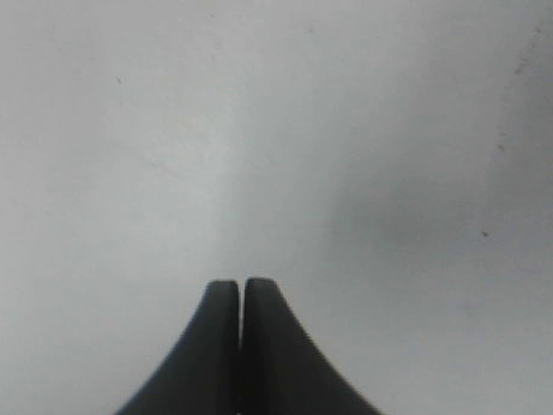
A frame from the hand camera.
Estimate how far pixel (450, 92) lies from pixel (187, 230) in the physical scene. In inches, please. Digits only.
=> 3.5
What is the depth value of pixel (450, 92) in inches? Digits only.
=> 6.7
camera to pixel (68, 252) distance pls
In inches, please. Digits only.
=> 7.8
Between pixel (361, 113) and pixel (515, 100), what's the distance in inches? Digits only.
=> 1.6
Under 3.2 inches from the camera, pixel (187, 230)? Write 1 for yes and 0 for no.
=> 0
Please tell me whether pixel (306, 400) or pixel (361, 113) is farther from the camera.
=> pixel (361, 113)
